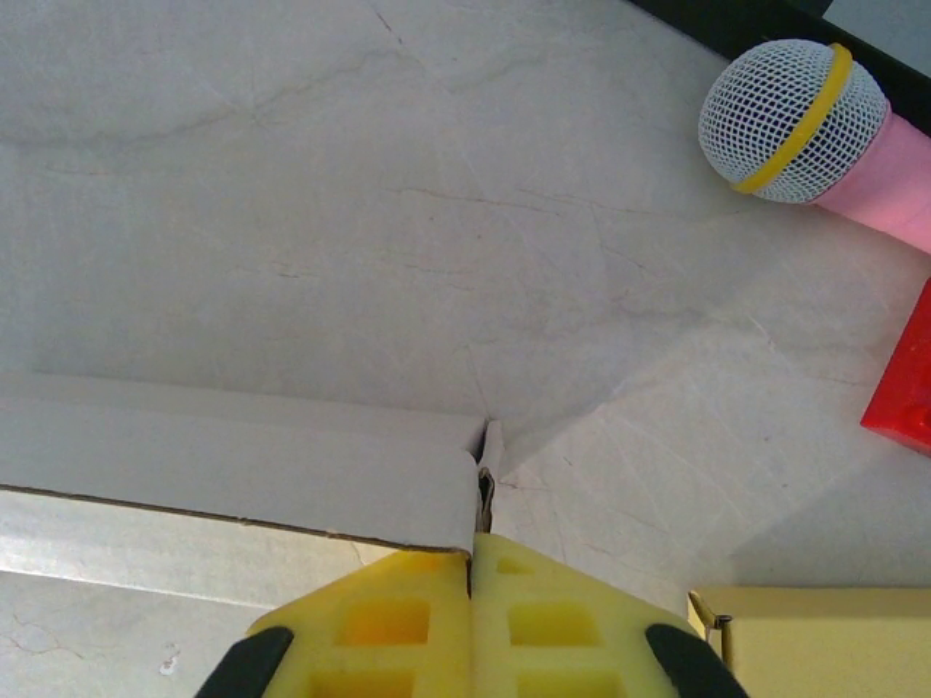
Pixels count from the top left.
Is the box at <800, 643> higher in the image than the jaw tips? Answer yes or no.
No.
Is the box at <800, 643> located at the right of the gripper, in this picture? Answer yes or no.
Yes.
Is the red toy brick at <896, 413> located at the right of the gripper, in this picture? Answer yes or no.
Yes.
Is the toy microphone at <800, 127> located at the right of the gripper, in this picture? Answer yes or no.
Yes.
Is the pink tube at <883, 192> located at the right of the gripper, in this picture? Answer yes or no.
Yes.
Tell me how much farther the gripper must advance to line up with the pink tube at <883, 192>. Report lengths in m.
Approx. 0.127 m.
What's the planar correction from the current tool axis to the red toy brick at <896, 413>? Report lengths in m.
Right by 0.154 m; down by 0.037 m.
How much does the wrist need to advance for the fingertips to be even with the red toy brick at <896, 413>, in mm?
Approx. 104 mm.
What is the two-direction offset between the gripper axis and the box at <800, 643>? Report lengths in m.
Right by 0.109 m; down by 0.093 m.
